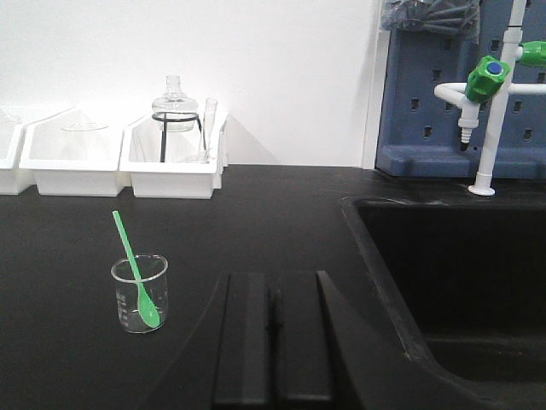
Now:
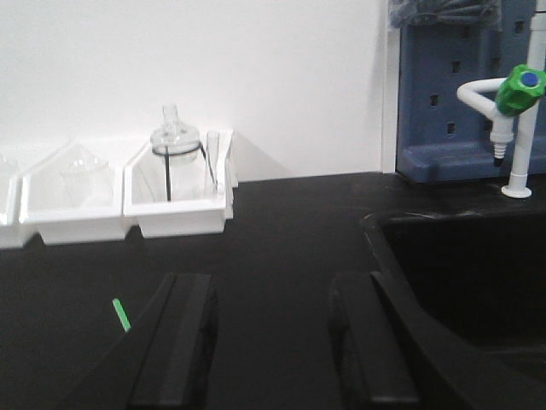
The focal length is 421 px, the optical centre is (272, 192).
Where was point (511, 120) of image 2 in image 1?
[477, 107]
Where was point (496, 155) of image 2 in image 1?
[463, 140]
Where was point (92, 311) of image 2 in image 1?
[82, 245]
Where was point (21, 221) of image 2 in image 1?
[20, 166]
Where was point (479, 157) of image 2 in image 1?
[451, 158]
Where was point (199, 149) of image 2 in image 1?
[196, 120]
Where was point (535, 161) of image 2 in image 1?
[500, 165]
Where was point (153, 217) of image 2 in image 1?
[146, 175]
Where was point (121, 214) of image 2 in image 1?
[117, 169]
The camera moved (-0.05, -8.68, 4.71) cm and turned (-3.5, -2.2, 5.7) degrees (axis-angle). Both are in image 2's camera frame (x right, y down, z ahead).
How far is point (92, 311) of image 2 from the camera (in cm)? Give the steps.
Same point in image 1: (82, 245)
Lens distortion: small
With the camera's turn undone = (82, 245) rotated by (3.5, 2.2, -5.7) degrees = (107, 236)
Parallax in y = 236 - 311 = -75 px
Pixels from centre = 236 - 192 = 44 px
Depth = (focal length * move down - pixels from centre * move ahead) / parallax = (421 * (-8.68) - 44 * 4.71) / (-75) = (-3654.28 - 207.24) / (-75) = -3861.52 / (-75) = 51.5 cm
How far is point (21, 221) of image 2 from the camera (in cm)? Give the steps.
Same point in image 1: (20, 166)
Lens distortion: small
With the camera's turn undone = (20, 166) rotated by (3.5, 2.2, -5.7) degrees = (38, 165)
Parallax in y = 165 - 221 = -56 px
Pixels from centre = 165 - 192 = -27 px
Depth = (focal length * move down - pixels from centre * move ahead) / parallax = (421 * (-8.68) - (-27) * 4.71) / (-56) = (-3654.28 - (-127.17)) / (-56) = -3527.11 / (-56) = 63.0 cm
